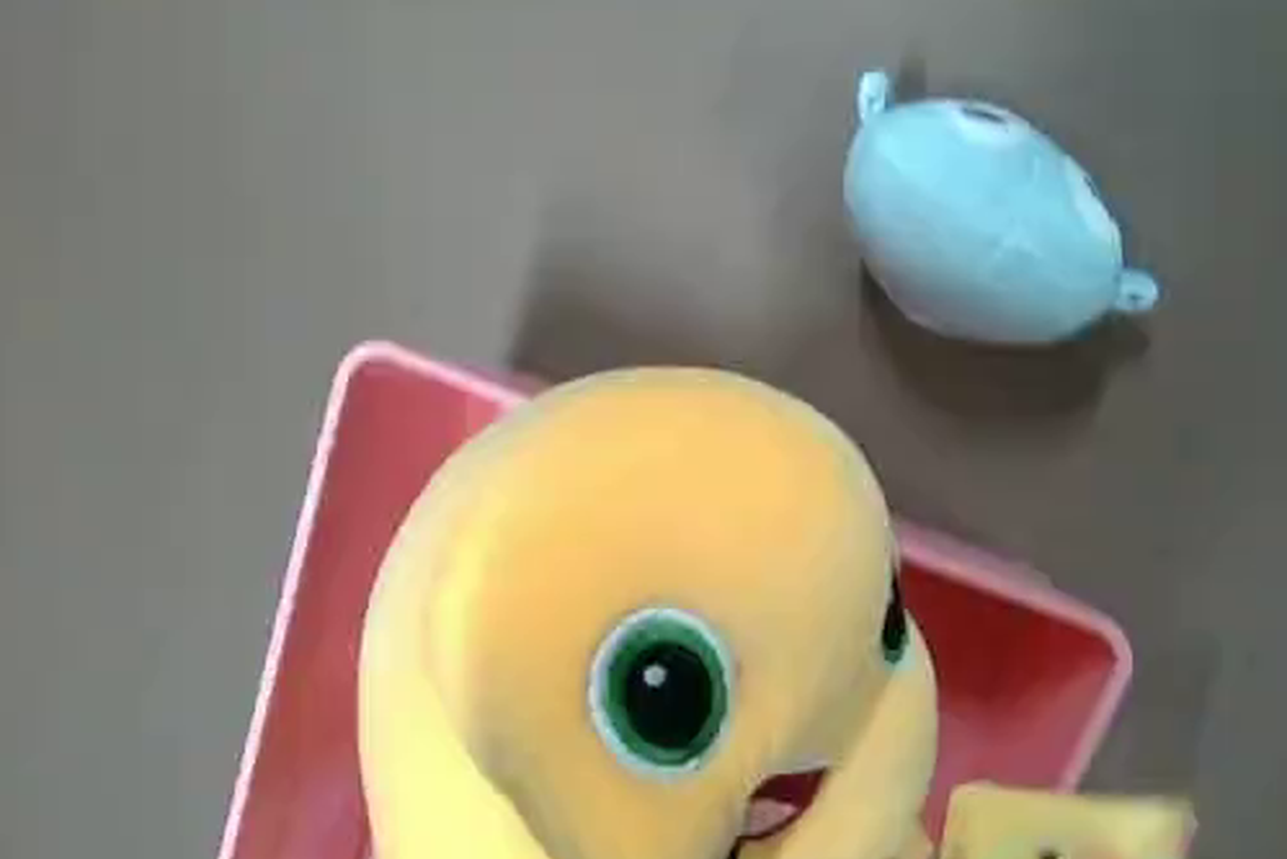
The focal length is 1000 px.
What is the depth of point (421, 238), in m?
0.381
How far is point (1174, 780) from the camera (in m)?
0.371
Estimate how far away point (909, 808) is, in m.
0.152
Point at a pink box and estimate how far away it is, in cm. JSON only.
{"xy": [1032, 664], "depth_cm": 34.3}
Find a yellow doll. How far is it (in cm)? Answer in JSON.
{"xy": [643, 656], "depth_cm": 13.8}
